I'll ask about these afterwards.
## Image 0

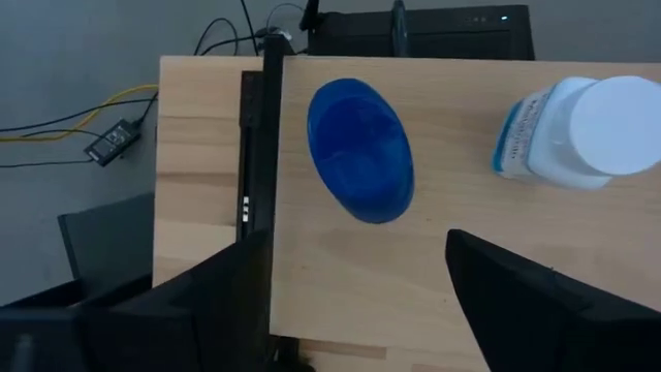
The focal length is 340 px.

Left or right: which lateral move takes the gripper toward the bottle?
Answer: right
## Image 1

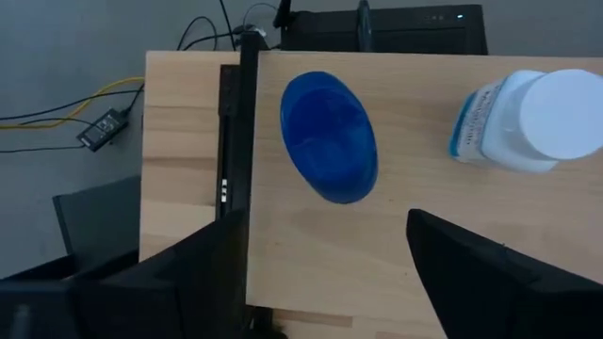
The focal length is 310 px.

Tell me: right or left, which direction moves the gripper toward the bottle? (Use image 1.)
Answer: right
